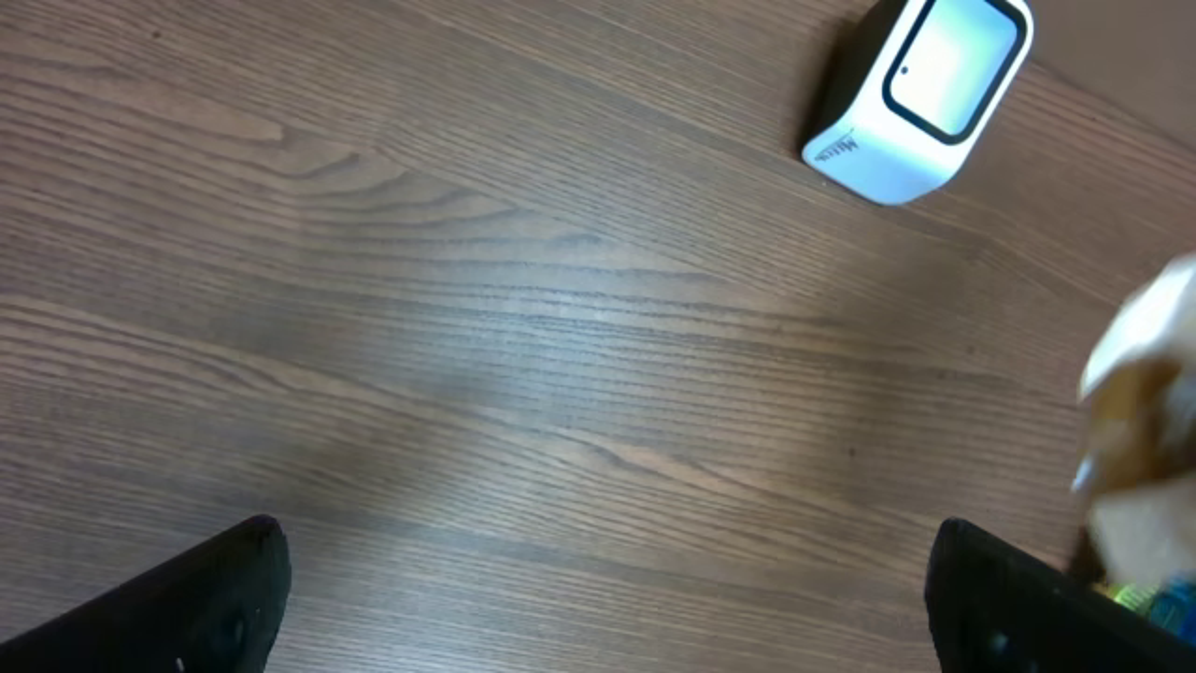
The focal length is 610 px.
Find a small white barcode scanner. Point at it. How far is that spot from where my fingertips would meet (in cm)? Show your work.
Where the fingertips would meet: at (596, 553), depth ≈ 9.5 cm
Small white barcode scanner: at (937, 53), depth ≈ 36.4 cm
Forward = object depth - fingertip depth = 36.4 - 9.5 = 26.9 cm
Right of the fingertips ≈ 20.3 cm
Down from the fingertips ≈ -20.6 cm
Total distance = √(forward² + right² + down²) = √(26.9² + 20.3² + (-20.6)²) = 39.5 cm
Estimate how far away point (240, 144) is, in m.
0.322
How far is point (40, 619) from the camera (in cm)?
29.4
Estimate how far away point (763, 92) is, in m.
0.416
